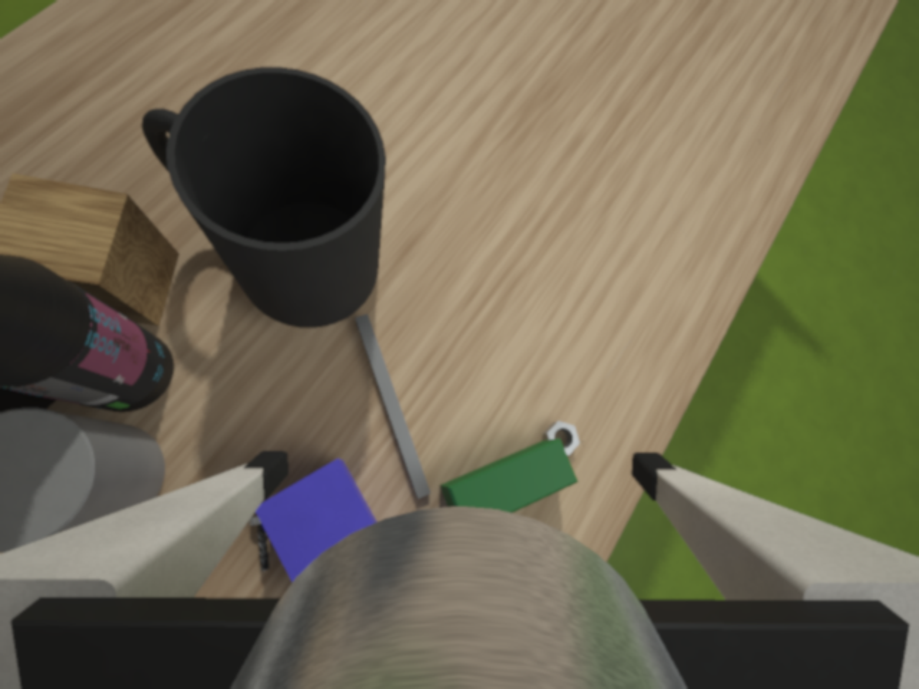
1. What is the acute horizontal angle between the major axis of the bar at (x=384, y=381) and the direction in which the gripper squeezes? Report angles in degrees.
about 69 deg
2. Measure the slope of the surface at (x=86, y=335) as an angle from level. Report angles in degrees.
about 89 deg
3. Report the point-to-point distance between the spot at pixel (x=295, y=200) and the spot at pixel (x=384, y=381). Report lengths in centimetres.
about 13.2 centimeters
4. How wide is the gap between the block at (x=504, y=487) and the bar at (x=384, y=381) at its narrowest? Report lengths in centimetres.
about 0.7 centimeters
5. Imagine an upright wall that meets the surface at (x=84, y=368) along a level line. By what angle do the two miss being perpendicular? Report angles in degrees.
about 90 deg
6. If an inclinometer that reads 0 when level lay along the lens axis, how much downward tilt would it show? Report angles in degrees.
about 72 deg
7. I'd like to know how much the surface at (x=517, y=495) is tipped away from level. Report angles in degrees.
about 0 deg
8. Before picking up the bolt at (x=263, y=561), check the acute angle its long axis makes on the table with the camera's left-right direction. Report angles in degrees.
about 80 deg
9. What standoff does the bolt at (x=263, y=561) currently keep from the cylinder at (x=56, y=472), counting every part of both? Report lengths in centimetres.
about 5.1 centimeters
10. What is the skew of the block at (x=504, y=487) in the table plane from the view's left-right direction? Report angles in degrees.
about 22 deg
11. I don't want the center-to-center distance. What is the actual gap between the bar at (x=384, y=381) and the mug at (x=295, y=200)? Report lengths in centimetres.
about 0.4 centimeters
